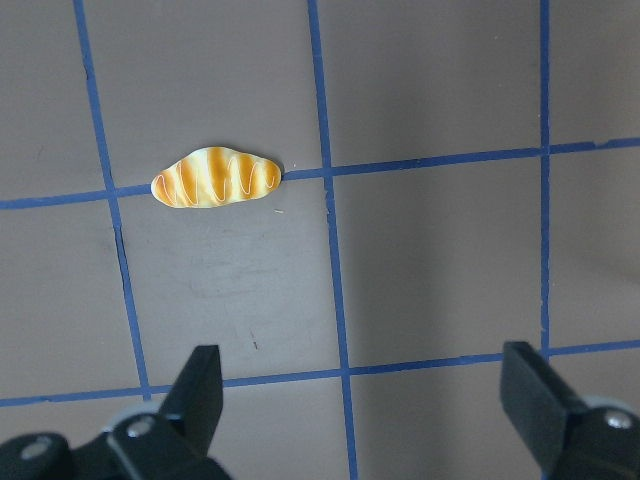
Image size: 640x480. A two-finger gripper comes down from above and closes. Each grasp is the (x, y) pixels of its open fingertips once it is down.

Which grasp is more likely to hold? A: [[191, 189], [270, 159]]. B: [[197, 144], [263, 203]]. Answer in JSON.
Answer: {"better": "B", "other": "too_narrow"}

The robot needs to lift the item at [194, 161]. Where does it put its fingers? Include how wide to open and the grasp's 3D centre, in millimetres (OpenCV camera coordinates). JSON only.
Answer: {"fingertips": [[213, 137], [222, 214]], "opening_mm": 80, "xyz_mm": [-115, -65, 489]}

